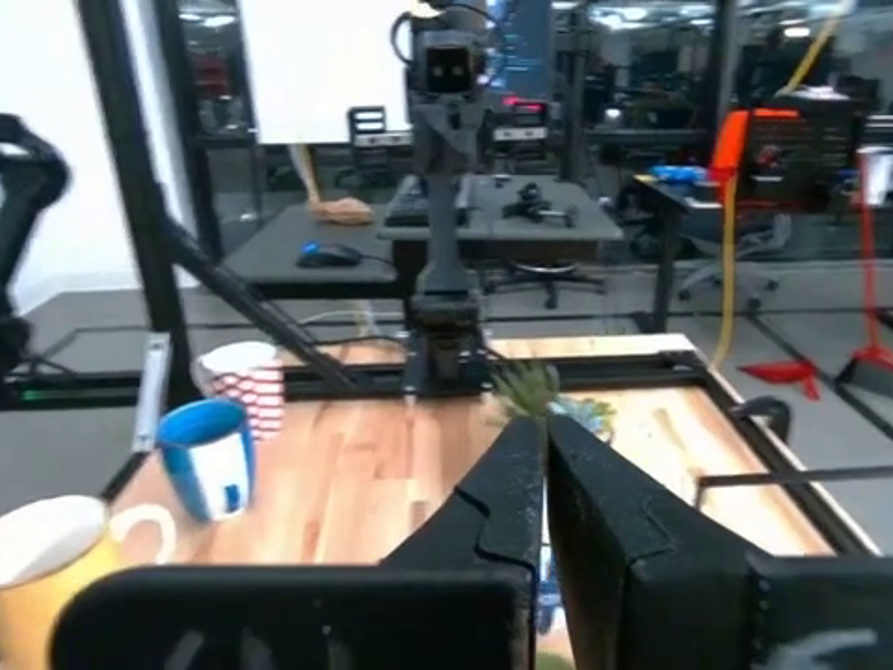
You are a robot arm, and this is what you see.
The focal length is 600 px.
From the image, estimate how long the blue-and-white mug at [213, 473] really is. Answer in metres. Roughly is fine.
It comes to about 0.12 metres.
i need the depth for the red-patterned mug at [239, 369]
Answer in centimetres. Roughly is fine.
Roughly 69 centimetres from the viewpoint.
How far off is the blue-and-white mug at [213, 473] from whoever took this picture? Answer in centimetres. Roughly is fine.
Approximately 56 centimetres.
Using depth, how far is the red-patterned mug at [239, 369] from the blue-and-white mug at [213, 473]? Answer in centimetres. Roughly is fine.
approx 16 centimetres
